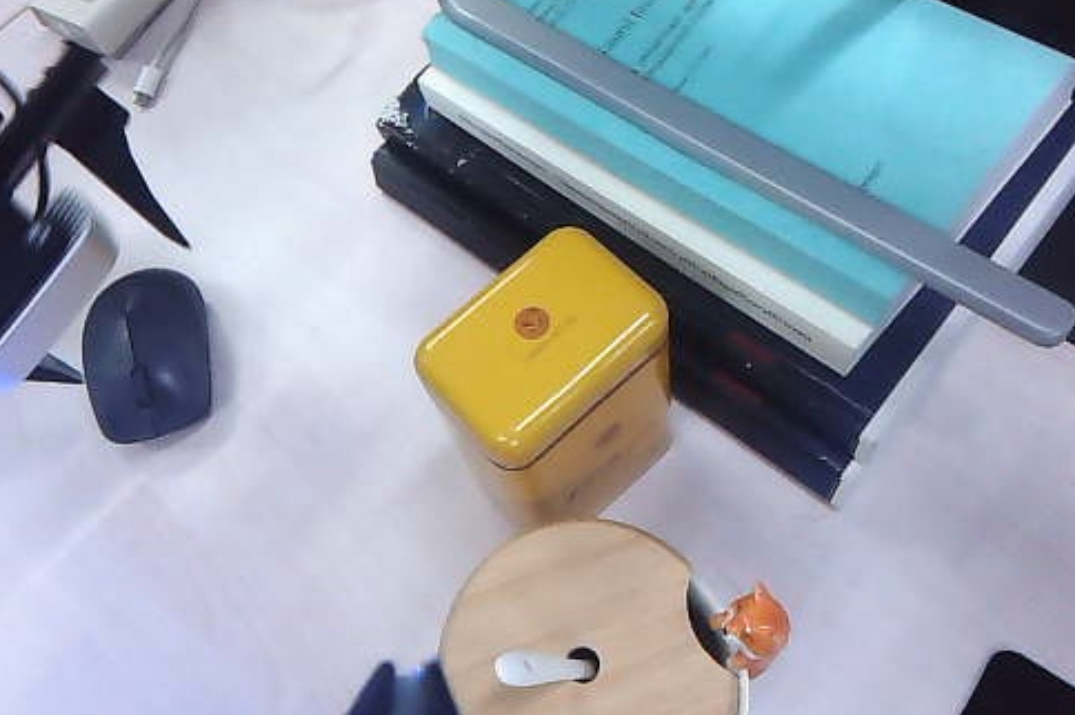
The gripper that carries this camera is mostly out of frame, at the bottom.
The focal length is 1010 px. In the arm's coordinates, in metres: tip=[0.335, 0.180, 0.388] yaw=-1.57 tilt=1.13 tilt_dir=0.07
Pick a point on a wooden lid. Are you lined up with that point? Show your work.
Wooden lid: pixel (587, 693)
Where the gripper would land if it went straight down: below the picture
Offset right in the picture ≈ -0.002 m
Offset up in the picture ≈ 0.052 m
Picture right, in the arm's axes = (cos(yaw), sin(yaw)) = (cos(-1.57), sin(-1.57)) = (0.001, -1.000)
Picture up, in the arm's axes = (-sin(yaw), cos(yaw)) = (1.000, 0.001)
Move = offset right × picture right + offset up × picture up = -0.002 × (0.001, -1.000) + 0.052 × (1.000, 0.001) = (0.052, 0.002) m
Goal = tip + move = (0.335, 0.180) + (0.052, 0.002) = (0.387, 0.182) m
Length of the move = √(0.052² + 0.002²) = 0.052 m
Lined up (within 0.02 m)? 0.052 ≥ 0.02, so no
